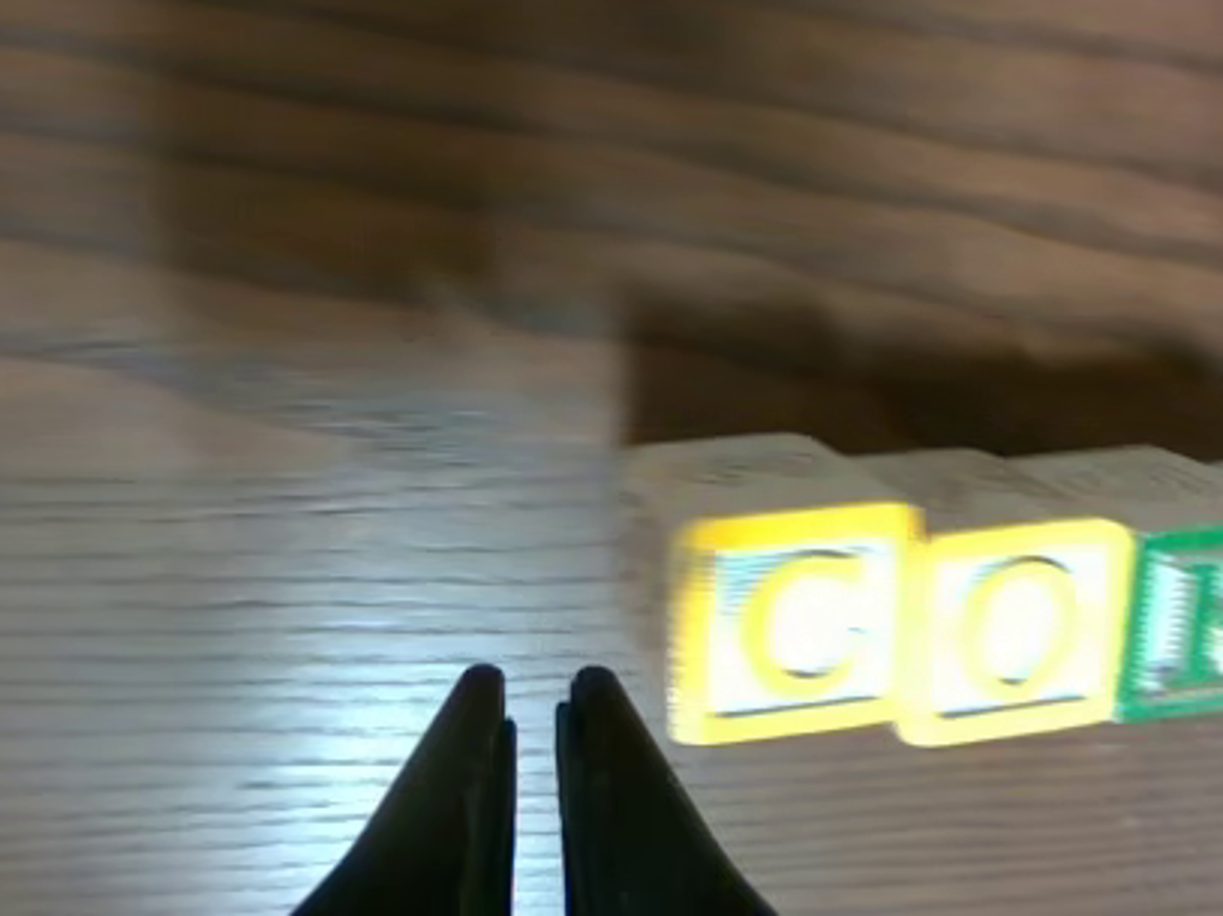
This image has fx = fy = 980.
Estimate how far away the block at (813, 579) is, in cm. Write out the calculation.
Physical size ≈ 2.9 cm
Opposite edges: (666, 596), (896, 571)
Size in pixels = sqrt((896 - 666)^2 + (596 - 571)^2) = 231 px
Depth = focal length * physical size / size in pixels = 980 * 2.9 / 231 = 12.3 cm
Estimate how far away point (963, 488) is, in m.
0.135
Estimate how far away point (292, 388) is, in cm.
13.3
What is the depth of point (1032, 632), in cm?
12.5
